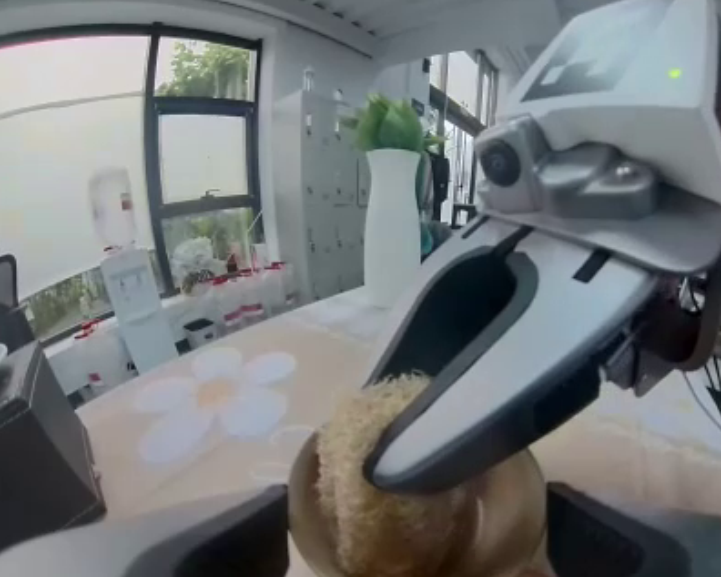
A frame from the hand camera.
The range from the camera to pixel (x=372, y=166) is 403mm.
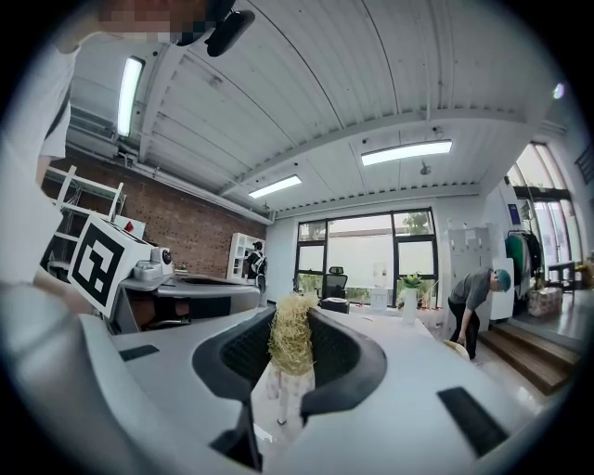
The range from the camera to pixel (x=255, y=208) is 4195mm.
